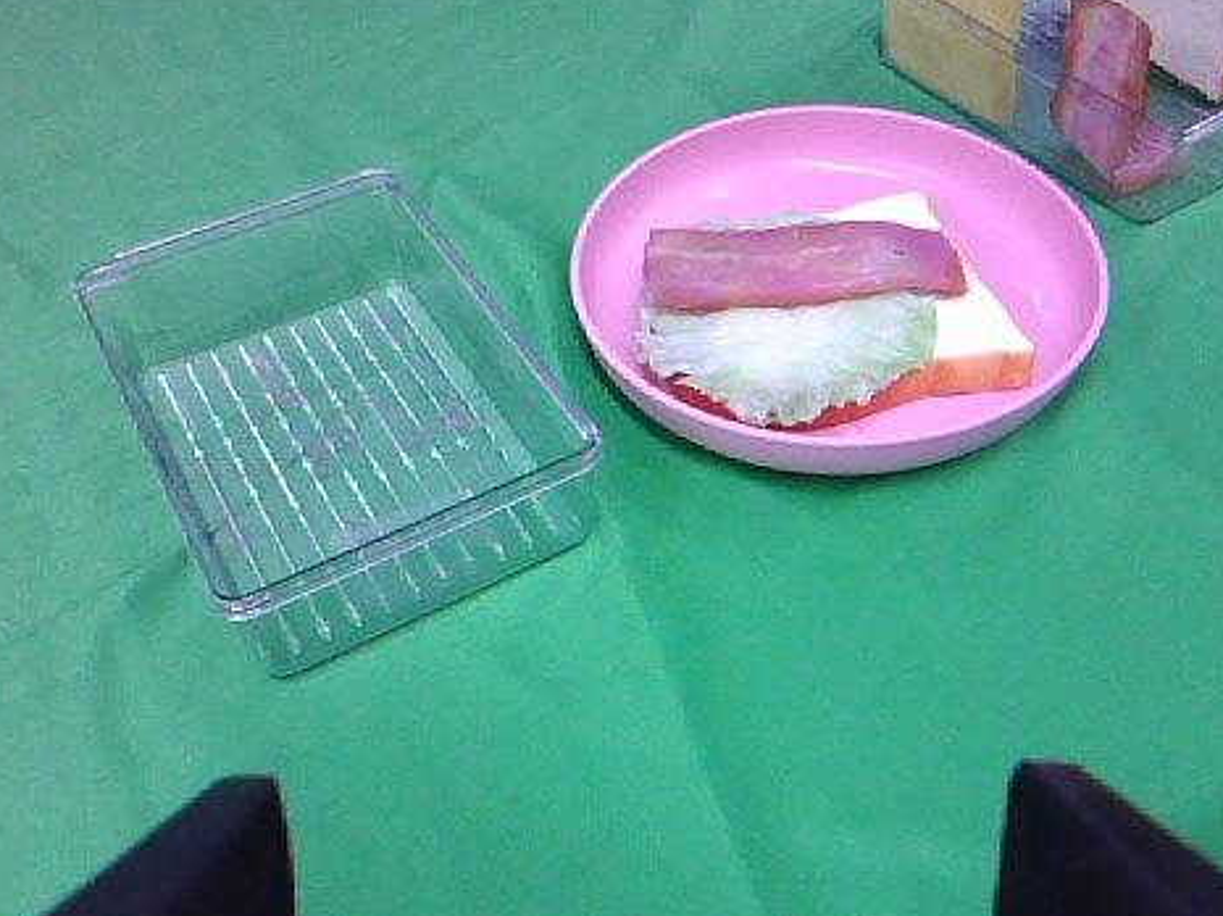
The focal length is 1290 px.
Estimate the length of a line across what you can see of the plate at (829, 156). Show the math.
Actual size: about 20.7 cm
Opposite edges: (572, 290), (1108, 290)
Size in the image = 1108 - 572 = 536 px
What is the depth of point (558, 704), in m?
0.420
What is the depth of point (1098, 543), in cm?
45.6
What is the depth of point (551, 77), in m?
0.669
